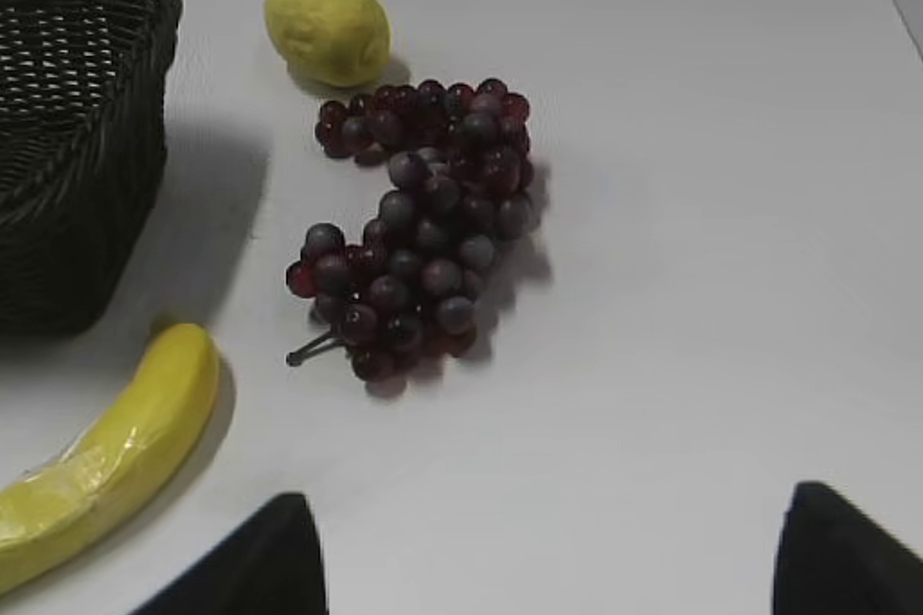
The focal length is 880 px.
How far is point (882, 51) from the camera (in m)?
0.541
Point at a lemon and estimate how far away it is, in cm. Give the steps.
Position in the image: (328, 29)
Edge pixels: (270, 39), (391, 39)
Apparent size = 391 - 270 = 121 px
Real size ≈ 6.5 cm
Depth = focal length * real size / apparent size = 880 * 6.5 / 121 = 47.3 cm
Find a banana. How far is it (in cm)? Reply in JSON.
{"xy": [101, 466], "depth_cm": 33.9}
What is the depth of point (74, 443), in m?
0.378
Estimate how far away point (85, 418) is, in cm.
38.5
